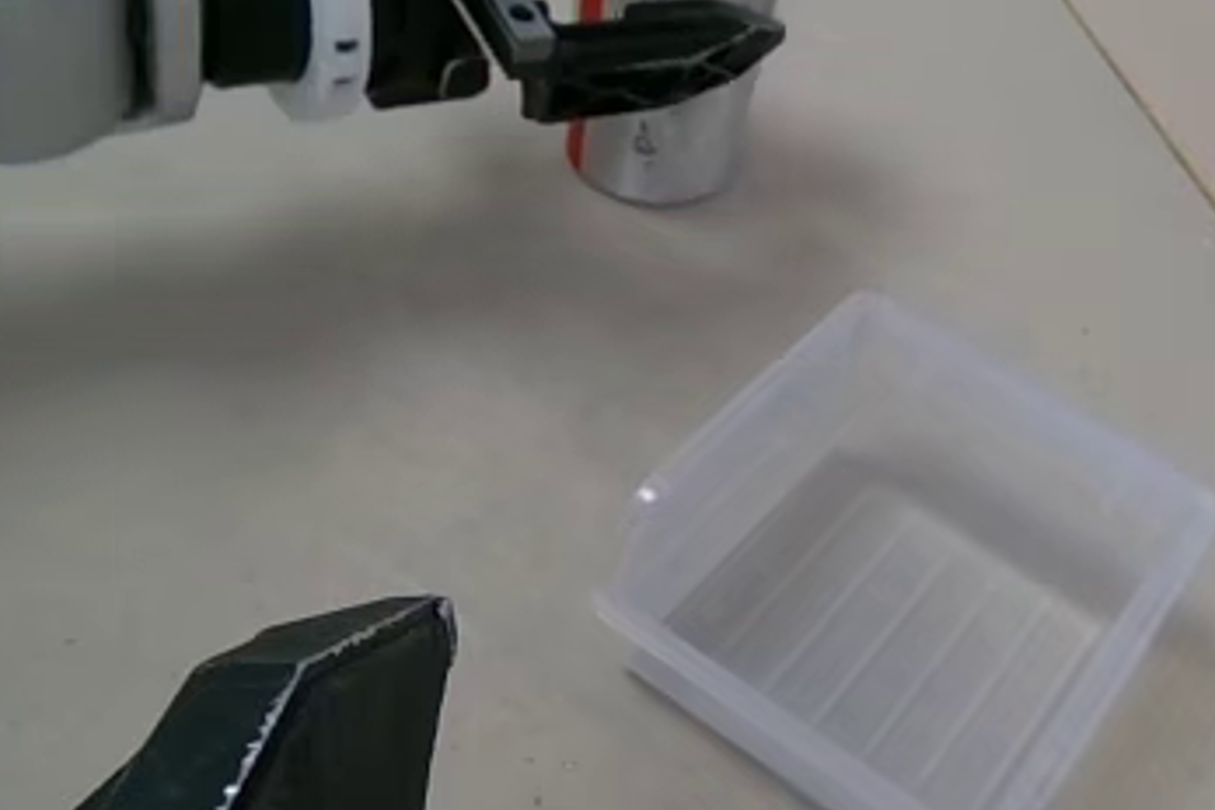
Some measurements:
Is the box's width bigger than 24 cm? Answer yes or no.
No

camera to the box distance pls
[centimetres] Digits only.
32

